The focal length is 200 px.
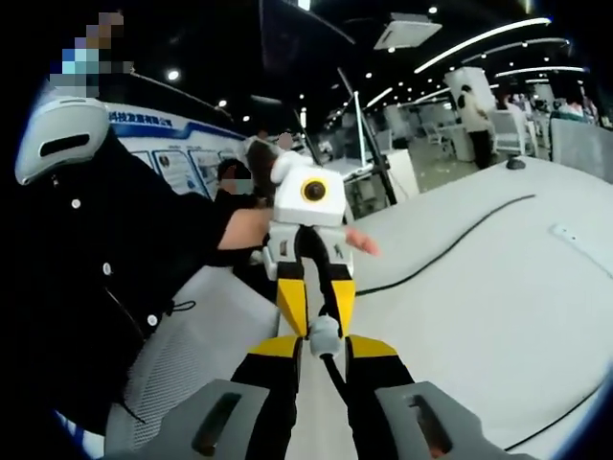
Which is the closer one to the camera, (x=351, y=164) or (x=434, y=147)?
(x=351, y=164)

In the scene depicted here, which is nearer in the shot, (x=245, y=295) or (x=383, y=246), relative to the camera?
(x=245, y=295)

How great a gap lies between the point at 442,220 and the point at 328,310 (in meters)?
0.413

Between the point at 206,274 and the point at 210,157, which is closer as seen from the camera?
the point at 206,274

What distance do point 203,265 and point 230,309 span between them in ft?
0.301

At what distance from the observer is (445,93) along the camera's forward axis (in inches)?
128.51

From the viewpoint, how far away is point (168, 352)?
0.200m

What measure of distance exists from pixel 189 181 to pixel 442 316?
8.295 ft

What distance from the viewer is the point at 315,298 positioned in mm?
386

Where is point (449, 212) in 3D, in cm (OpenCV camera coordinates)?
(35.2, -6.9, 44.3)

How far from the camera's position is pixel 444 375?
152mm

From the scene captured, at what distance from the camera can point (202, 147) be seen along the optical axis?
2.354 meters

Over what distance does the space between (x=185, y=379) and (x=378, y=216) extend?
62.8 cm

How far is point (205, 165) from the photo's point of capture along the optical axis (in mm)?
2364

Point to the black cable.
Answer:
(333, 373)

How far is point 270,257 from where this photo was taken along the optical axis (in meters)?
0.179

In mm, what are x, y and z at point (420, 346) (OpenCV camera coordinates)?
(132, 135, 204)

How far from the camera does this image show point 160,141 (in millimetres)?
1545
